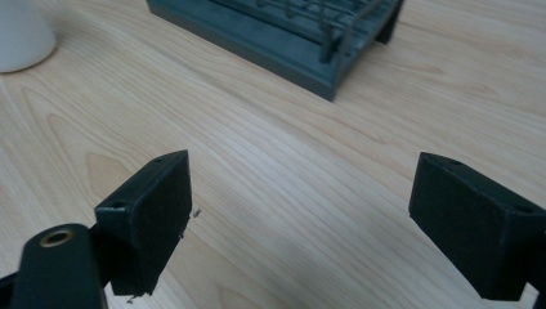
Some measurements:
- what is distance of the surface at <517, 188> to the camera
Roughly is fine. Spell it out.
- six inches
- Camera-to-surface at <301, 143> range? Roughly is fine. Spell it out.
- seven inches
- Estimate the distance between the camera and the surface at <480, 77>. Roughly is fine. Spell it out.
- nine inches
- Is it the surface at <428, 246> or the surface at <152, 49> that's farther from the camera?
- the surface at <152, 49>
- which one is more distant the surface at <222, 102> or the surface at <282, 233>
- the surface at <222, 102>
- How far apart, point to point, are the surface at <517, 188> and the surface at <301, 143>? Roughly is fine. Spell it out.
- five inches
